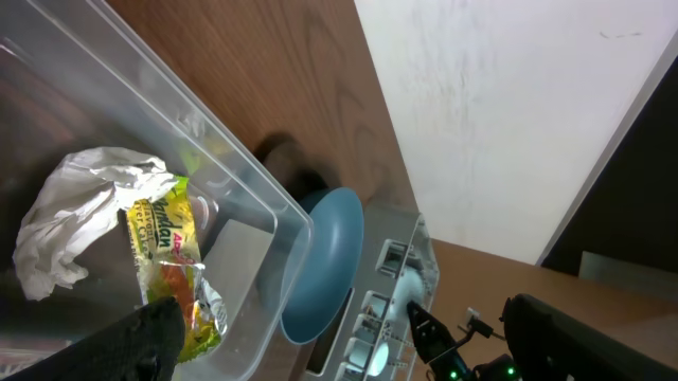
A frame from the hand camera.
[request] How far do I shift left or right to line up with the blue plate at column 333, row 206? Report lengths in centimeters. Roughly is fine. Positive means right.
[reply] -1
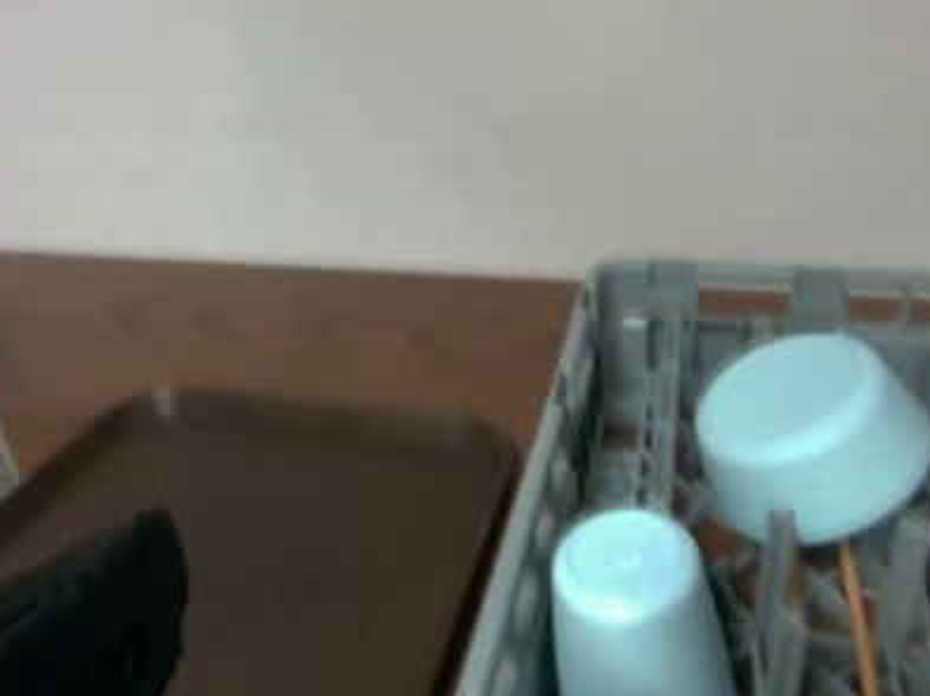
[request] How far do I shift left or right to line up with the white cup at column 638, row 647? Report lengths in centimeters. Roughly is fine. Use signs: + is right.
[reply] +3
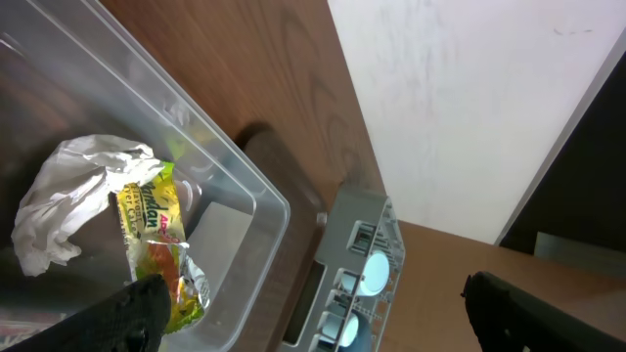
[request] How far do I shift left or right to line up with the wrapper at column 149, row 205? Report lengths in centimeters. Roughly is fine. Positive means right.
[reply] -13
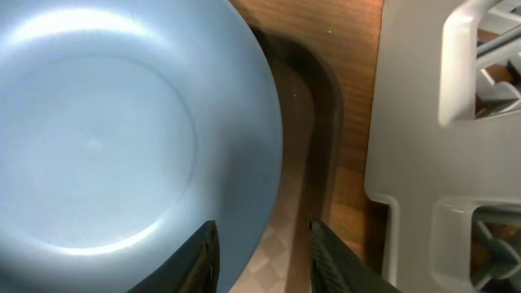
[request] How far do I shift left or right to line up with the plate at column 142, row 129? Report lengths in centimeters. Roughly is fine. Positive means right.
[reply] -7
